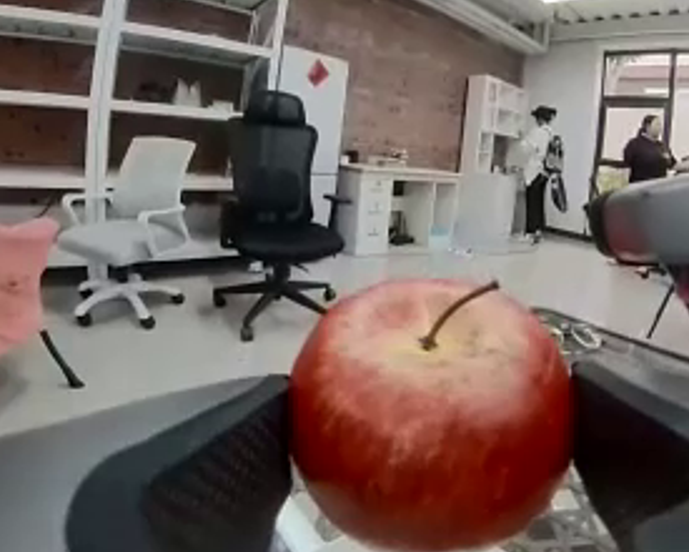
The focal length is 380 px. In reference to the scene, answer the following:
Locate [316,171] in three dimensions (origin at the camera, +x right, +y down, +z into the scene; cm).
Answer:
(-18.8, -66.1, 236.7)

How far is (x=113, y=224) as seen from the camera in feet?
5.482

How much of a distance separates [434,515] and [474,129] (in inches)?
164.64

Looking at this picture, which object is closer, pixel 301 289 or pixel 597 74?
pixel 301 289

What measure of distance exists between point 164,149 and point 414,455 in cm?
196.3

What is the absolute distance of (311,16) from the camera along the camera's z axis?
2.468 metres

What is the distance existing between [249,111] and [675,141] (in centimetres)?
432.4

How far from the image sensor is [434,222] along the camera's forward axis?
11.082ft

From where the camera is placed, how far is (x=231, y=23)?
2187 millimetres

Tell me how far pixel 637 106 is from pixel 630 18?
3.385 feet

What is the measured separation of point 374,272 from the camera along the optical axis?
8.224 feet

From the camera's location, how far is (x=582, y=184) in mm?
3908

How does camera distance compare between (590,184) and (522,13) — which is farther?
(590,184)

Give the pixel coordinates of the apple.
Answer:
(434, 412)

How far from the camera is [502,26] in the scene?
3.101 meters

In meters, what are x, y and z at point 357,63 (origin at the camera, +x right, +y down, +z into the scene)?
(0.063, -1.755, 2.817)

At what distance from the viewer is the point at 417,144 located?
11.391 feet

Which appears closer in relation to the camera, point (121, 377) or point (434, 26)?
point (121, 377)
